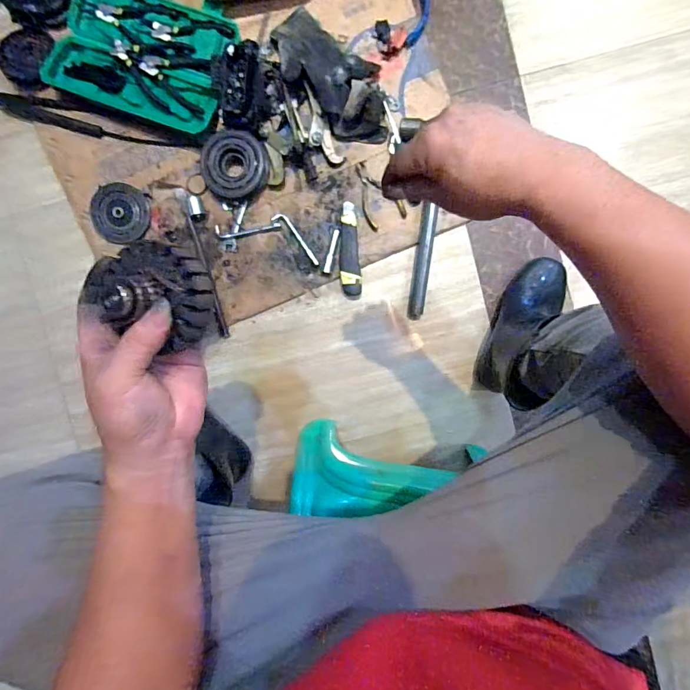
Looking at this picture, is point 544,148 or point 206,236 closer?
point 544,148

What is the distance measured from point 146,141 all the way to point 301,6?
36.4cm

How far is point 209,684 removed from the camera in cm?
34.9

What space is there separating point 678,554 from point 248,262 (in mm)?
692

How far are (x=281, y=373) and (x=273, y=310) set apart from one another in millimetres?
118

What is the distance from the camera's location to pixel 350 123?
2.366 ft

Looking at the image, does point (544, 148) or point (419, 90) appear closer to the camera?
point (544, 148)

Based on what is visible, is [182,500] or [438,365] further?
[438,365]

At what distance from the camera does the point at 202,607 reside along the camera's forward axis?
346 millimetres

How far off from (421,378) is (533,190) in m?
0.542

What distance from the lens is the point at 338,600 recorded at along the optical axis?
386mm

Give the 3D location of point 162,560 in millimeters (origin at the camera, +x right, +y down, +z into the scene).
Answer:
(-132, 156, 303)

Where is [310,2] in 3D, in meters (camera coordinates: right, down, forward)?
(-0.061, -0.607, 0.741)

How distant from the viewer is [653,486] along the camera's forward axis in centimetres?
31.4

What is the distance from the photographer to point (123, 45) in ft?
2.398

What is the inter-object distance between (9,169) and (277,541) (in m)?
0.882

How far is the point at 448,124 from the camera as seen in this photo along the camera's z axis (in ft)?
0.952

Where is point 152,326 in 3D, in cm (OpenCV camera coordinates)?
(-12.4, -1.2, 27.1)

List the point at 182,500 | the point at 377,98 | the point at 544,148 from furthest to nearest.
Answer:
the point at 377,98 > the point at 182,500 > the point at 544,148

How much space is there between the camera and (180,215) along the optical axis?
77.1 centimetres

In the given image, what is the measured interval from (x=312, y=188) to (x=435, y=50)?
33.2cm

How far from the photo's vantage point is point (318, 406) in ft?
2.578

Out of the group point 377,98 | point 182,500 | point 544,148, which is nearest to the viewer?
point 544,148
